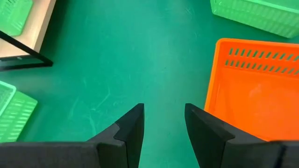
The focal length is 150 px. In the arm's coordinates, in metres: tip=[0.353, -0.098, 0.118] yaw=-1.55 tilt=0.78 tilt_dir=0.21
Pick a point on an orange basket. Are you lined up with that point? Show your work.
Orange basket: at (255, 88)
Going straight down, the gripper lands at: (173, 131)
Offset right in the picture ≈ 0.118 m
Offset up in the picture ≈ 0.055 m
Picture right, in the arm's axes = (cos(yaw), sin(yaw)) = (cos(-1.55), sin(-1.55)) = (0.021, -1.000)
Picture up, in the arm's axes = (-sin(yaw), cos(yaw)) = (1.000, 0.021)
Move = offset right * picture right + offset up * picture up = 0.118 * (0.021, -1.000) + 0.055 * (1.000, 0.021) = (0.057, -0.117) m
Goal = tip + move = (0.353, -0.098) + (0.057, -0.117) = (0.410, -0.215) m
Length of the move = sqrt(0.057^2 + (-0.117)^2) = 0.130 m
Lined up (within 0.02 m)? 0.130 >= 0.02, so no
